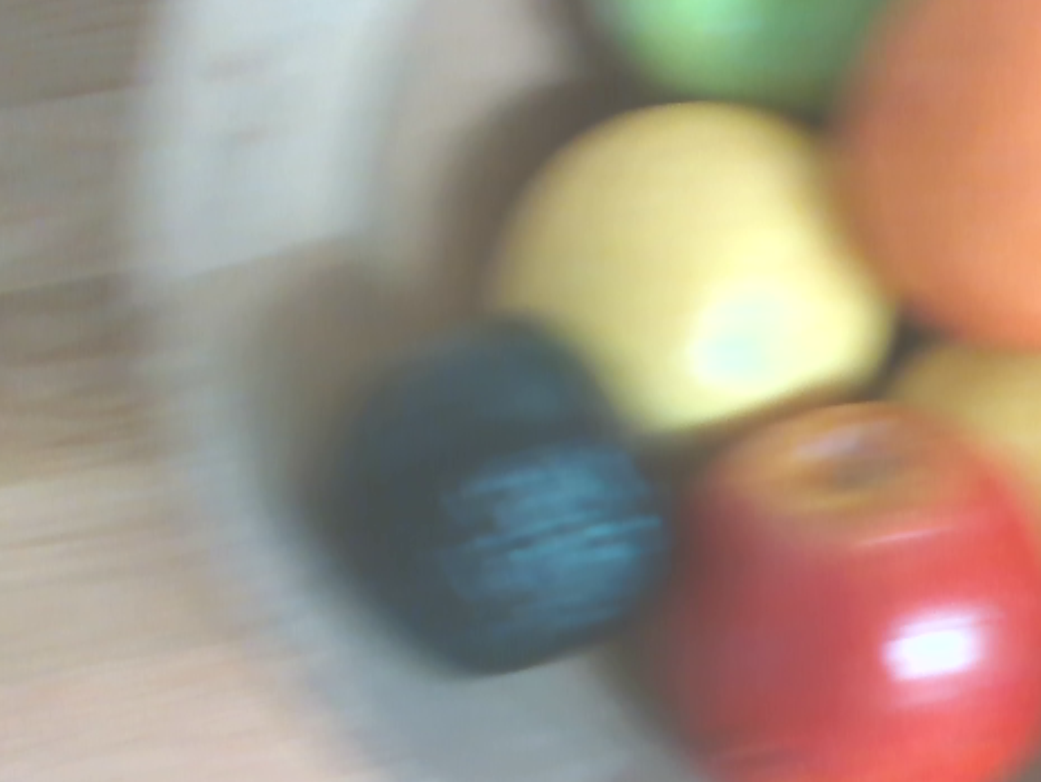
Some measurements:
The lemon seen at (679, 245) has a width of 5.7 centimetres.
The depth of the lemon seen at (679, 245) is 24.9 centimetres.
